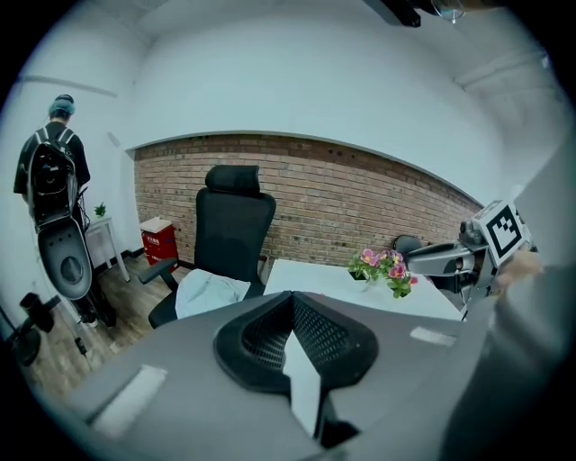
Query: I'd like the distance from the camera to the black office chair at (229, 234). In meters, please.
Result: Approx. 0.729 m
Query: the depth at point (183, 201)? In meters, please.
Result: Approx. 1.138 m
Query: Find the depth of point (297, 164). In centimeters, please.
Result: Approx. 100.5 cm
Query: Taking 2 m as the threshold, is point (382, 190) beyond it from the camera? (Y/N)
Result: N
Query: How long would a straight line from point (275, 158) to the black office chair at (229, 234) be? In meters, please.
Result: Approx. 0.681 m
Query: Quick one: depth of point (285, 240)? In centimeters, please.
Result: Approx. 120.7 cm
